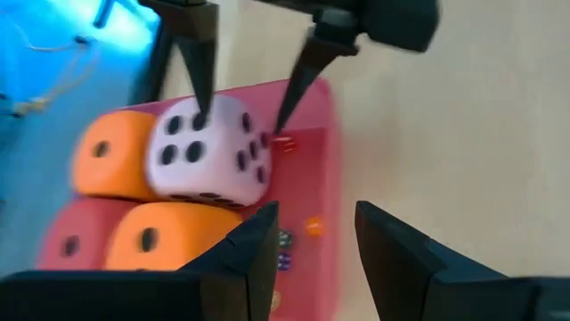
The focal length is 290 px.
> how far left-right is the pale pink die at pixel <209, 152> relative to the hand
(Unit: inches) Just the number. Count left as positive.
2.6
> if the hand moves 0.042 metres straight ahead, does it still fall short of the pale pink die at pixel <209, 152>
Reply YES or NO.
YES
